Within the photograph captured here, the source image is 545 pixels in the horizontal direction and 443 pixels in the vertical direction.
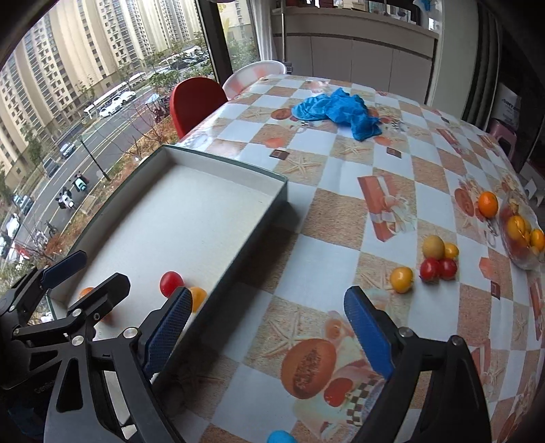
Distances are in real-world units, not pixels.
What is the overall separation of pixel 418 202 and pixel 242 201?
0.216 metres

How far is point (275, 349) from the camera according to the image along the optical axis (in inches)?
5.91

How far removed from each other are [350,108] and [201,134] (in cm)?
26.1

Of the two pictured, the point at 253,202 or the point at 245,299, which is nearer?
the point at 245,299

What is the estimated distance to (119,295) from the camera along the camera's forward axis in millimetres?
113

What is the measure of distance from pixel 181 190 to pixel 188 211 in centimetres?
4.2

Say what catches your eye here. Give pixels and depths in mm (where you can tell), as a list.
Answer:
- tray [258, 224]: 179 mm
- tan fruit [433, 246]: 155 mm
- single orange [488, 203]
- small orange tomato [198, 295]
- red tomato [171, 283]: 168 mm
- blue cloth [337, 111]: 294 mm

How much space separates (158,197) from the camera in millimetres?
254

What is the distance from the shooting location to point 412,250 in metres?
0.177

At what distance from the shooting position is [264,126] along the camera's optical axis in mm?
326

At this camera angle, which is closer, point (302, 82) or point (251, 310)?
point (251, 310)

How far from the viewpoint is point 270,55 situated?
3.735ft

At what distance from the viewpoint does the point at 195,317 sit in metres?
0.139

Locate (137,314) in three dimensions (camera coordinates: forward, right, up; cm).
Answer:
(17.0, -13.1, -8.2)

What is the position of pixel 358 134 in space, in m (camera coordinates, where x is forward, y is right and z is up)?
(0.275, 0.140, 0.152)

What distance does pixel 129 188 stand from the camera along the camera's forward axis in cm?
24.5

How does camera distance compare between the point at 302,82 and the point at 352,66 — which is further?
the point at 352,66

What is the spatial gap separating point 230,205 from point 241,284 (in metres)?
0.091
